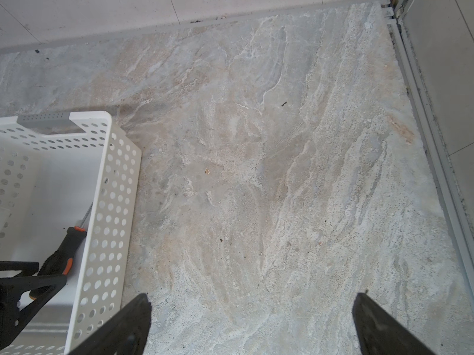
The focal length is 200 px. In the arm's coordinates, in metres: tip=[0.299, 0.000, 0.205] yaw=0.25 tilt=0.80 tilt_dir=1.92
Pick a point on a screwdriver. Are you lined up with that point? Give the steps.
Screwdriver: at (65, 248)
Going straight down, the gripper lands at: (265, 270)
Error right in the image ≈ -0.301 m
Error up in the image ≈ 0.029 m
Image right, in the arm's axes = (cos(yaw), sin(yaw)) = (cos(0.25), sin(0.25)) = (0.969, 0.247)
Image up, in the arm's axes = (-sin(yaw), cos(yaw)) = (-0.247, 0.969)
Move = error right * image right + error up * image up = -0.301 * (0.969, 0.247) + 0.029 * (-0.247, 0.969) = (-0.299, -0.046) m
New position = tip + move = (0.299, 0.000) + (-0.299, -0.046) = (0.000, -0.046) m
Distance to move = sqrt((-0.299)^2 + (-0.046)^2) = 0.303 m
Lined up (within 0.02 m)? 0.303 >= 0.02, so no
